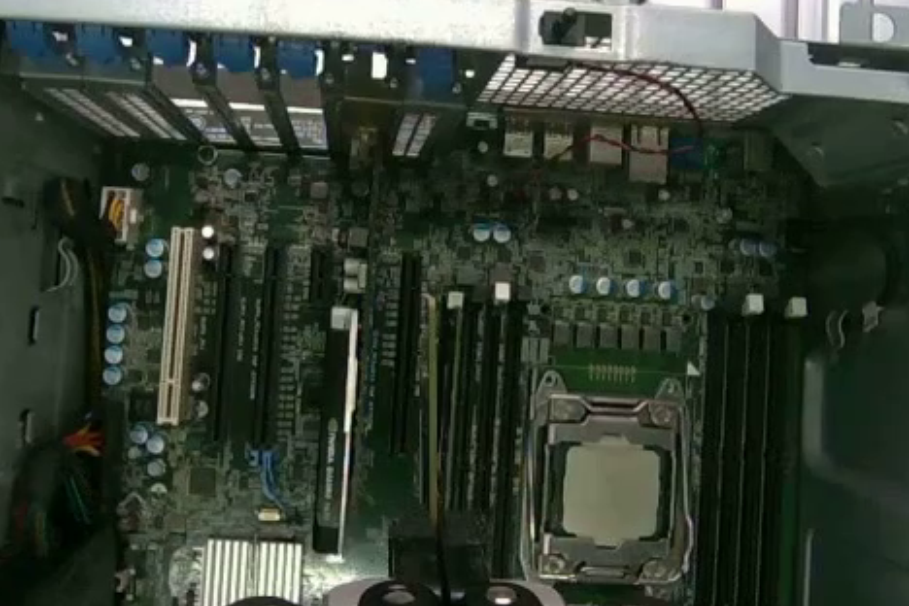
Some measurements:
The CPU socket is approximately 7.4cm in width.
